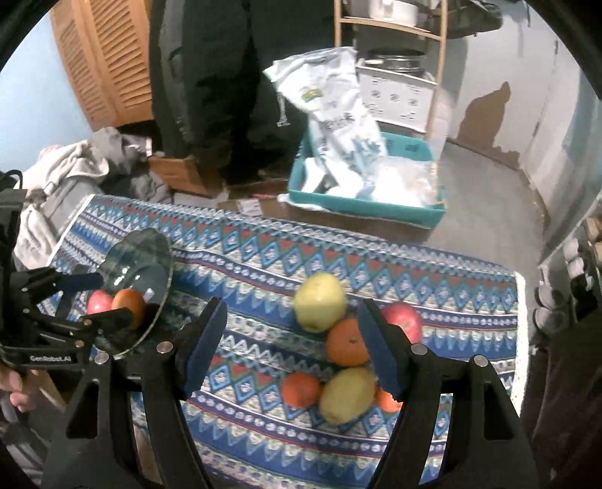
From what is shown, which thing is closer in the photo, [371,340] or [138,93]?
[371,340]

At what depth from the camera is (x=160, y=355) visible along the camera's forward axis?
2.57 inches

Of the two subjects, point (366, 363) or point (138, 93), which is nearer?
point (366, 363)

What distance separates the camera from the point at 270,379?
0.28 metres

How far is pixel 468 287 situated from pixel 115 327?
46.2 centimetres

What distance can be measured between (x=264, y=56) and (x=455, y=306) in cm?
62.6

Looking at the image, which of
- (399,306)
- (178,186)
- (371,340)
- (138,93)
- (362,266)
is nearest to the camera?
(371,340)

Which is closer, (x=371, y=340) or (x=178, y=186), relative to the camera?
(x=371, y=340)

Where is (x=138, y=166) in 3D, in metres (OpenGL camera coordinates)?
(-0.703, 0.356, -0.858)

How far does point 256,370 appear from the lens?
284mm

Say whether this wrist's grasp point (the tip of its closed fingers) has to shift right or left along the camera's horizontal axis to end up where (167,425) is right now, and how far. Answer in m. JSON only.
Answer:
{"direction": "left", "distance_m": 0.033}

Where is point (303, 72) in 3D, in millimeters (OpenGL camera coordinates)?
(26, 352, -385)

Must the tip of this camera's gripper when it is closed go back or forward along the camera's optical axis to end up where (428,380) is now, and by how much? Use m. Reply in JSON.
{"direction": "back", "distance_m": 0.078}

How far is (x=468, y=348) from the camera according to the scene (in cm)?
25.6

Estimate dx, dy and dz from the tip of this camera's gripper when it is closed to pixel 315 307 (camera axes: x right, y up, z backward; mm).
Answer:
(28, -41, -146)

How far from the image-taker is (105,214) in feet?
1.58

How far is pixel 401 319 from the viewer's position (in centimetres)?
25.6

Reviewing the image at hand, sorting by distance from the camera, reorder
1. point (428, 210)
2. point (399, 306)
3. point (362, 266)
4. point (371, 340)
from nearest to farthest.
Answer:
point (371, 340) < point (399, 306) < point (362, 266) < point (428, 210)

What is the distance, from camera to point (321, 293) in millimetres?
280

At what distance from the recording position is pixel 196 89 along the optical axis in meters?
0.41

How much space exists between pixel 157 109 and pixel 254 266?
601mm

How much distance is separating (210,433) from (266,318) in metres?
0.20

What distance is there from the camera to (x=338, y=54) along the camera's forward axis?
0.39 metres

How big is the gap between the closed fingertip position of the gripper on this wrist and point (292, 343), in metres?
0.20

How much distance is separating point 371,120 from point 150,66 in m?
0.65

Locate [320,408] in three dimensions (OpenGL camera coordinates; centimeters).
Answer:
(3.4, -19.1, -21.7)

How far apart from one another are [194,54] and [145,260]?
461 mm
